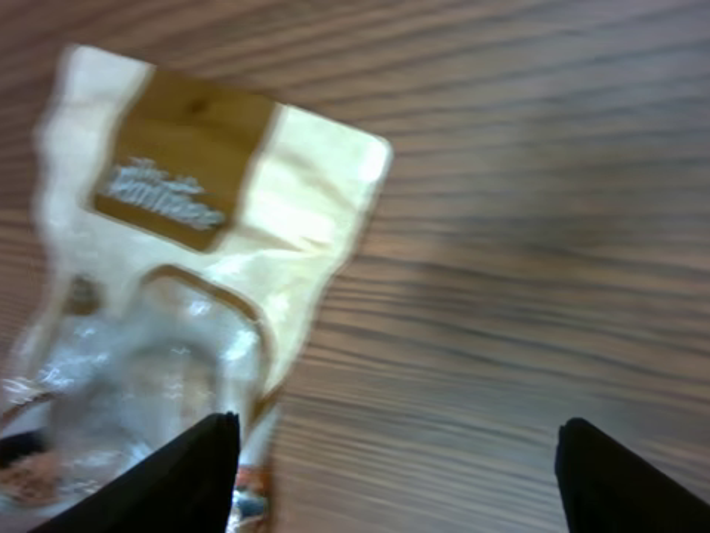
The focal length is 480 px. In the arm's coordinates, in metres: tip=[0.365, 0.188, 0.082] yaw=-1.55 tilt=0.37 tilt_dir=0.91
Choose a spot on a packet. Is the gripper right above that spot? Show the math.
Packet: at (206, 193)
Spot straight below the gripper: (471, 314)
Offset right in the image ≈ -0.106 m
Offset up in the image ≈ 0.043 m
Image right, in the arm's axes = (cos(yaw), sin(yaw)) = (cos(-1.55), sin(-1.55)) = (0.021, -1.000)
Image up, in the arm's axes = (-sin(yaw), cos(yaw)) = (1.000, 0.021)
Move = offset right × image right + offset up × image up = -0.106 × (0.021, -1.000) + 0.043 × (1.000, 0.021) = (0.041, 0.107) m
Goal = tip + move = (0.365, 0.188) + (0.041, 0.107) = (0.406, 0.295) m
Distance to move = √(0.041² + 0.107²) = 0.115 m
Lined up (within 0.02 m)? 0.115 ≥ 0.02, so no
